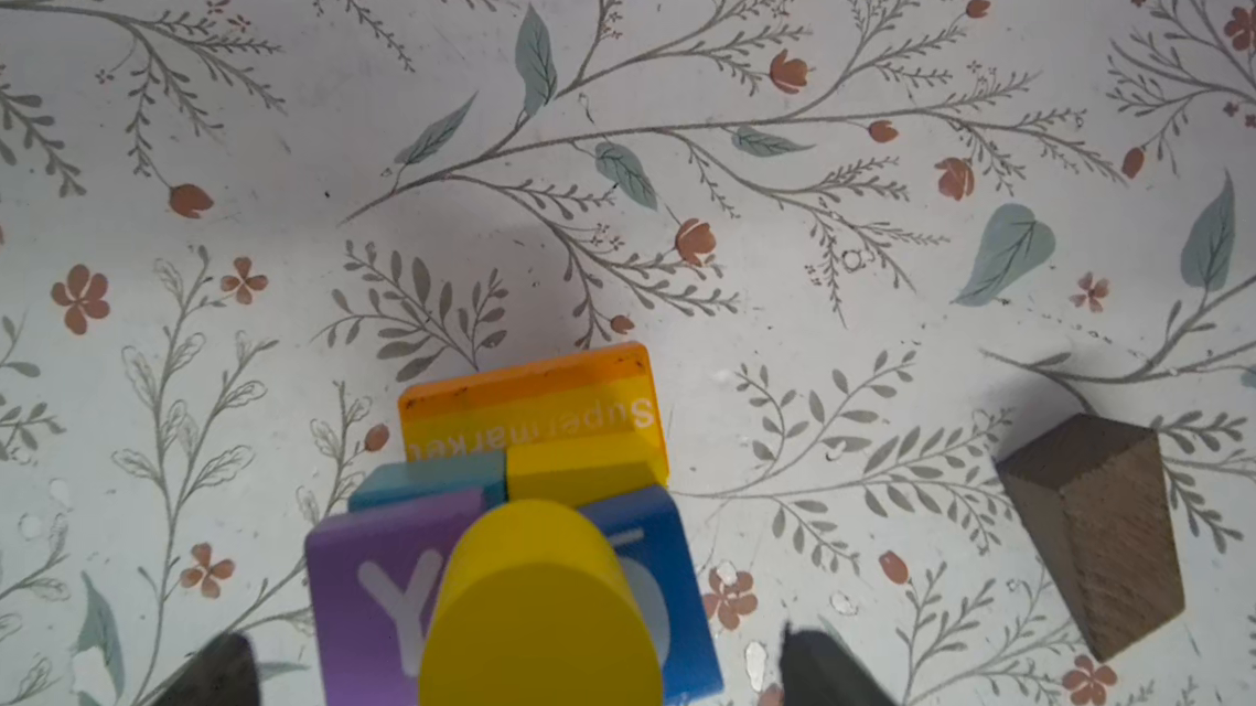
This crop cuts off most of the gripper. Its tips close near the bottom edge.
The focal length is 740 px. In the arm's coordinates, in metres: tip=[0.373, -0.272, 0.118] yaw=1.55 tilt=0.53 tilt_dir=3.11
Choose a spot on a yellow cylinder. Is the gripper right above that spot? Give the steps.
Yellow cylinder: at (538, 663)
Spot straight below the gripper: (522, 681)
Error right in the image ≈ 0.002 m
Error up in the image ≈ 0.004 m
Image right, in the arm's axes = (cos(yaw), sin(yaw)) = (cos(1.55), sin(1.55)) = (0.021, 1.000)
Image up, in the arm's axes = (-sin(yaw), cos(yaw)) = (-1.000, 0.021)
Move = error right × image right + error up × image up = 0.002 × (0.021, 1.000) + 0.004 × (-1.000, 0.021) = (-0.004, 0.002) m
Target = tip + move = (0.373, -0.272) + (-0.004, 0.002) = (0.369, -0.270) m
Length of the move = √((-0.004)² + 0.002²) = 0.004 m
Lined up (within 0.02 m)? 0.004 < 0.02, so yes
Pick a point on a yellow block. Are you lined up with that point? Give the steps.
Yellow block: at (580, 475)
Spot straight below the gripper: (522, 681)
Error right in the image ≈ 0.012 m
Error up in the image ≈ 0.015 m
Image right, in the arm's axes = (cos(yaw), sin(yaw)) = (cos(1.55), sin(1.55)) = (0.021, 1.000)
Image up, in the arm's axes = (-sin(yaw), cos(yaw)) = (-1.000, 0.021)
Move = error right × image right + error up × image up = 0.012 × (0.021, 1.000) + 0.015 × (-1.000, 0.021) = (-0.015, 0.012) m
Target = tip + move = (0.373, -0.272) + (-0.015, 0.012) = (0.358, -0.260) m
Length of the move = √((-0.015)² + 0.012²) = 0.019 m
Lined up (within 0.02 m)? 0.019 < 0.02, so yes
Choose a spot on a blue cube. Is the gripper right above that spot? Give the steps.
Blue cube: at (676, 619)
Spot straight below the gripper: (522, 681)
Error right in the image ≈ 0.025 m
Error up in the image ≈ -0.002 m
Image right, in the arm's axes = (cos(yaw), sin(yaw)) = (cos(1.55), sin(1.55)) = (0.021, 1.000)
Image up, in the arm's axes = (-sin(yaw), cos(yaw)) = (-1.000, 0.021)
Move = error right × image right + error up × image up = 0.025 × (0.021, 1.000) + (-0.002) × (-1.000, 0.021) = (0.003, 0.025) m
Target = tip + move = (0.373, -0.272) + (0.003, 0.025) = (0.376, -0.247) m
Length of the move = √(0.003² + 0.025²) = 0.025 m
Lined up (within 0.02 m)? 0.025 ≥ 0.02, so no
